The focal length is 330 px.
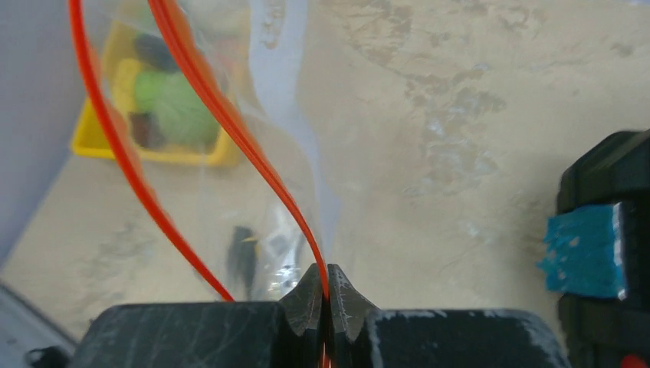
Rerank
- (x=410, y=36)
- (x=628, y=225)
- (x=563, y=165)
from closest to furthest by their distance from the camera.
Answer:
(x=628, y=225), (x=563, y=165), (x=410, y=36)

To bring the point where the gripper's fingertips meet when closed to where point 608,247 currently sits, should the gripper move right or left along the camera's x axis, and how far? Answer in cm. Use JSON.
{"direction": "right", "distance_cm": 19.3}

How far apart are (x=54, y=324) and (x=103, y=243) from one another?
13.2cm

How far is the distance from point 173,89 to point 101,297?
314mm

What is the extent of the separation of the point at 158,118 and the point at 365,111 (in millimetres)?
276

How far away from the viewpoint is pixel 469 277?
371 mm

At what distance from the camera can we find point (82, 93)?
558mm

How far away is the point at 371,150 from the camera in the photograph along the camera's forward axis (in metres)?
0.44

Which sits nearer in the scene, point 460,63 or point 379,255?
point 379,255

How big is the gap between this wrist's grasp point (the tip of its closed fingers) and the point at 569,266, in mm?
225

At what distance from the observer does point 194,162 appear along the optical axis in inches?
17.58

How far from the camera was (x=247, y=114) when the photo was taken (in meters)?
0.48

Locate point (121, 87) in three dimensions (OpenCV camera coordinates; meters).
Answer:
(-0.316, -0.151, 0.497)

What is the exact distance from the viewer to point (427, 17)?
1.535ft

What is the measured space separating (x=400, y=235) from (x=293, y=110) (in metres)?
0.23

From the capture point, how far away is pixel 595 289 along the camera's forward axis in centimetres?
23.2

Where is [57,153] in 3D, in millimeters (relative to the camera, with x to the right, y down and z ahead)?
(-463, -58, 557)

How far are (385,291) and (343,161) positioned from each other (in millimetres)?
171

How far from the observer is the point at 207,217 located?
464 mm

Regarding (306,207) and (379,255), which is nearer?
(379,255)

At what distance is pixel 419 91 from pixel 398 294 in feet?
0.86

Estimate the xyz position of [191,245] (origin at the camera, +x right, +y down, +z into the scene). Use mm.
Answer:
(-193, 80, 459)

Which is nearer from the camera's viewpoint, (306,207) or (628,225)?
(628,225)

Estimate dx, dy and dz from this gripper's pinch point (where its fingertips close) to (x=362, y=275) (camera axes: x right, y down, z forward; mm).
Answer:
(40, 68, 251)

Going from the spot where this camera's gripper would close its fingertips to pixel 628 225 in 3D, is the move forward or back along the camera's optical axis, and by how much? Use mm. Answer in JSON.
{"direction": "forward", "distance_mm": 79}

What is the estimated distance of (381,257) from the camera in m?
0.40

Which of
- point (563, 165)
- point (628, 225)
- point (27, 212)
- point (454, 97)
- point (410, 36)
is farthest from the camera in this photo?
point (27, 212)
